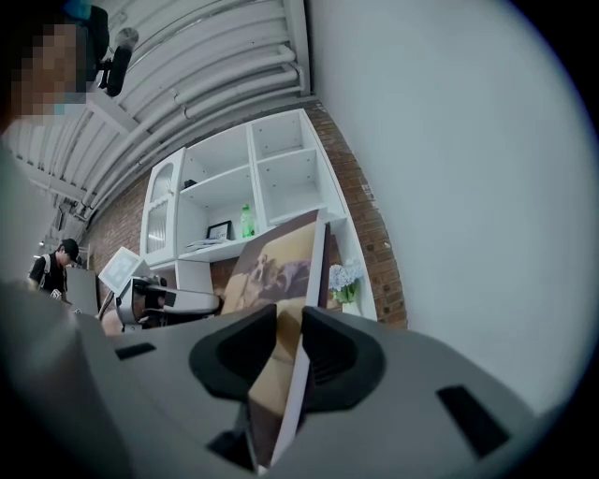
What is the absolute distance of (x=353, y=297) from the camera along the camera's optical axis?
0.45m

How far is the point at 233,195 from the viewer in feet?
2.35

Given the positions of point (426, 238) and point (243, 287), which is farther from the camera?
point (426, 238)

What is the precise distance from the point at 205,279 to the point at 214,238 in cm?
22.3

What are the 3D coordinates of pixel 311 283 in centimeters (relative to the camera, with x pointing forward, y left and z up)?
(11.7, -1.4, -3.9)

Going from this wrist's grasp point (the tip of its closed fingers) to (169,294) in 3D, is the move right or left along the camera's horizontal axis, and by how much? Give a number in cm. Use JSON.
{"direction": "left", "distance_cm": 15.6}

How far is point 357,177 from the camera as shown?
80.9 cm

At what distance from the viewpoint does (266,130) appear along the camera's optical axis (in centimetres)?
66.7

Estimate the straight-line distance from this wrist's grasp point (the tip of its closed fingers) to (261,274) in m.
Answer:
0.05

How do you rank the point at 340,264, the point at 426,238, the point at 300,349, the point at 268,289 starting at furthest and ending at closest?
the point at 340,264
the point at 426,238
the point at 268,289
the point at 300,349

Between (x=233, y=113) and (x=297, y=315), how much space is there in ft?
5.28

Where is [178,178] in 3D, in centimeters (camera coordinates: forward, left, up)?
(56.0, 57.8, 29.9)

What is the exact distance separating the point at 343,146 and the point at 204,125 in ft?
4.24

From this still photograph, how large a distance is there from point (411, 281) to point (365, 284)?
39.9 cm

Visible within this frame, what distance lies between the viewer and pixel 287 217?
439 mm

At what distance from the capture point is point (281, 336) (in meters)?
0.10

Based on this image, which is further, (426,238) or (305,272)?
(426,238)

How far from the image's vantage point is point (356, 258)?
0.42 meters

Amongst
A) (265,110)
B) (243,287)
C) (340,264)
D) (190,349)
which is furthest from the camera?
(265,110)

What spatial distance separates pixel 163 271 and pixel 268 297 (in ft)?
2.76

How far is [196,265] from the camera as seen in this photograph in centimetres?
59.6

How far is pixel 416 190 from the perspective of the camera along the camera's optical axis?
437 millimetres

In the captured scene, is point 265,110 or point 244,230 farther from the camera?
point 265,110

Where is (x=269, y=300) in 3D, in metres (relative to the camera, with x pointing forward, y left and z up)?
(0.125, 0.024, -0.058)

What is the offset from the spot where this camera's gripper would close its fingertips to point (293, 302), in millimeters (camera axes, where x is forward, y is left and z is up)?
(7, -6, -2)

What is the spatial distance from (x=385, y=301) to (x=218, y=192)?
1.04 m

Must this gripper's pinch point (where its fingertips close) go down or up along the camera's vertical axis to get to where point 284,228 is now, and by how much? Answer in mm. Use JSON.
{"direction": "up", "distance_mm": 64}
